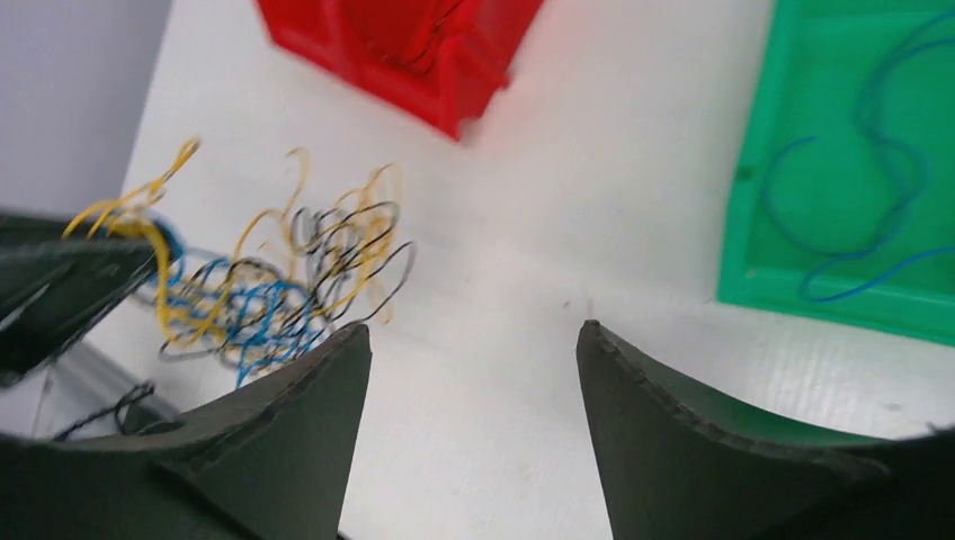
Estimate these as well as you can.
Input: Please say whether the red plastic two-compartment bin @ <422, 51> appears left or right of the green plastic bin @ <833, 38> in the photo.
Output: Left
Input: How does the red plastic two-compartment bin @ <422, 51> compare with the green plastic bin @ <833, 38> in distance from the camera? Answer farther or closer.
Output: Farther
